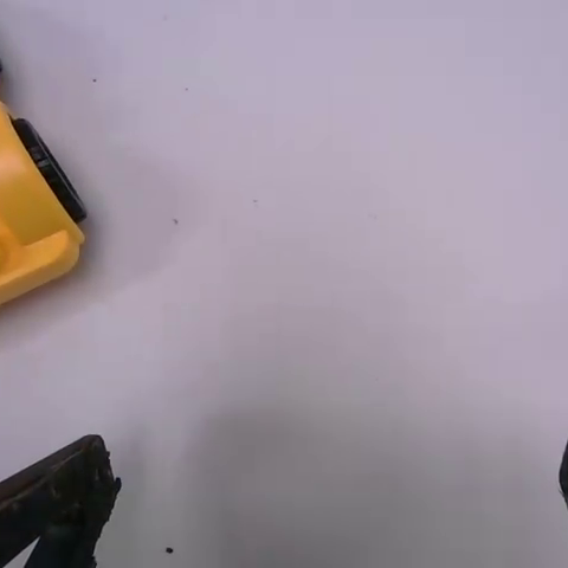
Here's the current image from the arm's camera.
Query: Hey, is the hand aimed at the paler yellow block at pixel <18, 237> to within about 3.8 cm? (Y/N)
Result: N
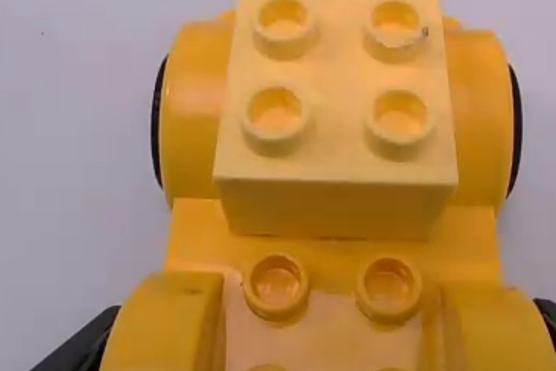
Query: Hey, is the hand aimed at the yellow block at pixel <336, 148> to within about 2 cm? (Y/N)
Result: N
